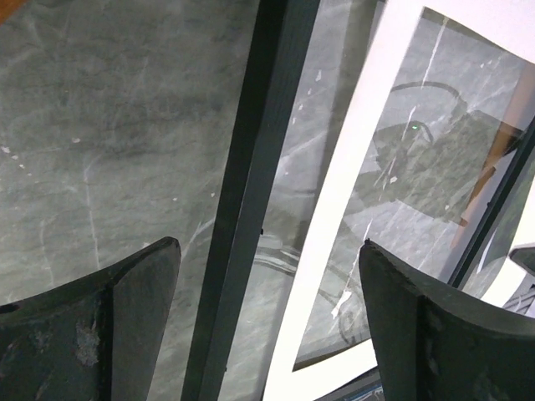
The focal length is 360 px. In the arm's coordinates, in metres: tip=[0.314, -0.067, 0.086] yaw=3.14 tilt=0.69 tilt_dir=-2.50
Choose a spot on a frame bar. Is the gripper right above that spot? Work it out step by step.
Frame bar: at (284, 16)
Where the gripper would land: (197, 177)
Gap right in the image ≈ 0.045 m
Gap up in the image ≈ 0.083 m
Image right, in the arm's axes = (cos(yaw), sin(yaw)) = (cos(3.14), sin(3.14)) = (-1.000, 0.002)
Image up, in the arm's axes = (-sin(yaw), cos(yaw)) = (-0.002, -1.000)
Move = gap right · image right + gap up · image up = 0.045 · (-1.000, 0.002) + 0.083 · (-0.002, -1.000) = (-0.045, -0.083) m
Goal = tip + move = (0.314, -0.067) + (-0.045, -0.083) = (0.269, -0.150) m
Length of the move = √((-0.045)² + (-0.083)²) = 0.094 m
Lined up (within 0.02 m)? 0.094 ≥ 0.02, so no
